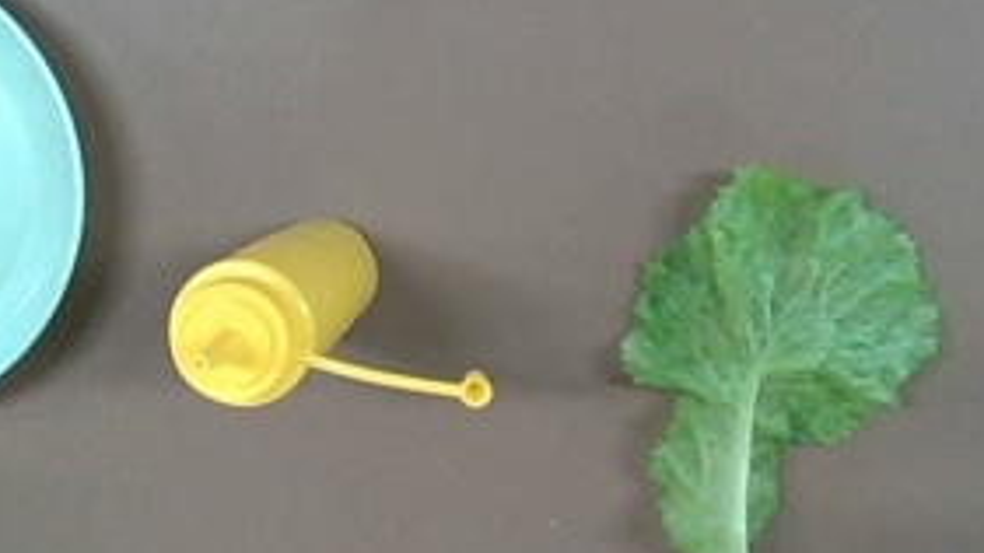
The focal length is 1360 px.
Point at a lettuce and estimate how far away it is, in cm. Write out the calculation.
Position in the image: (772, 337)
Endpoints: (658, 490), (871, 203)
Span in pixels = √((871 − 658)² + (490 − 203)²) = 357 px
Real span ≈ 14.3 cm
Distance = focal length × real span ÷ span in pixels = 1360 × 14.3 ÷ 357 = 54.5 cm
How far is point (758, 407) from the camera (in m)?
0.543
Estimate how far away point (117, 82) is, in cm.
57.1
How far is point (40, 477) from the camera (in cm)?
59.8
